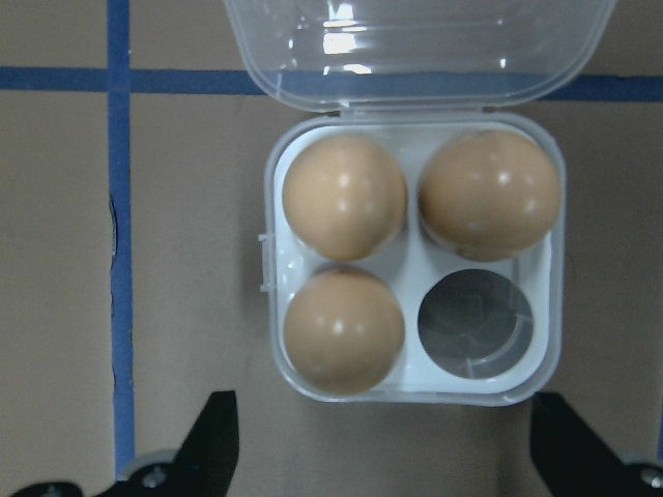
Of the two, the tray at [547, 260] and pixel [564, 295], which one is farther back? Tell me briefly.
Pixel [564, 295], I'd say.
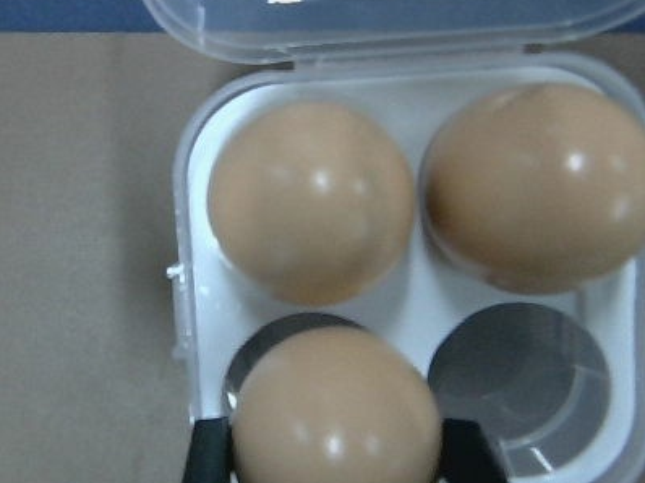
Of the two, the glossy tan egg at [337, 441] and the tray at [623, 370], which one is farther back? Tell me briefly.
The tray, I'd say.
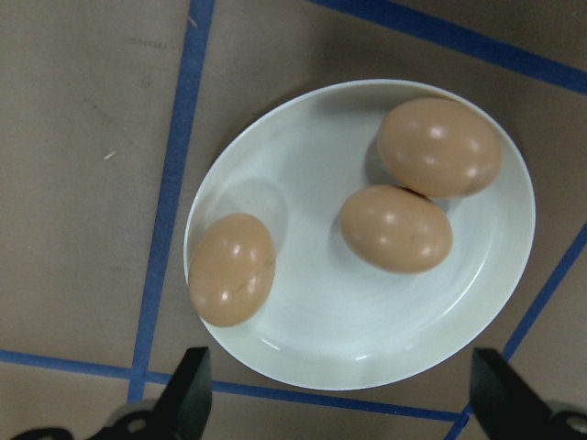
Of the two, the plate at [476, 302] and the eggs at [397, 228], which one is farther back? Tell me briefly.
The plate, I'd say.
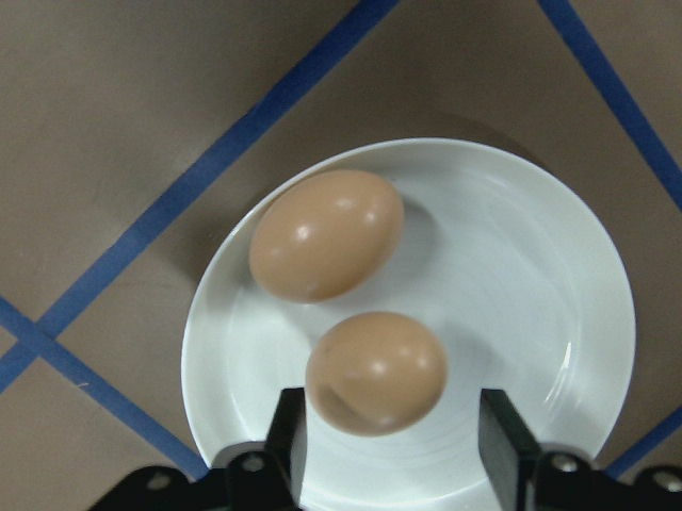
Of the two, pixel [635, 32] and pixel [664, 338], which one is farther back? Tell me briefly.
Pixel [664, 338], I'd say.
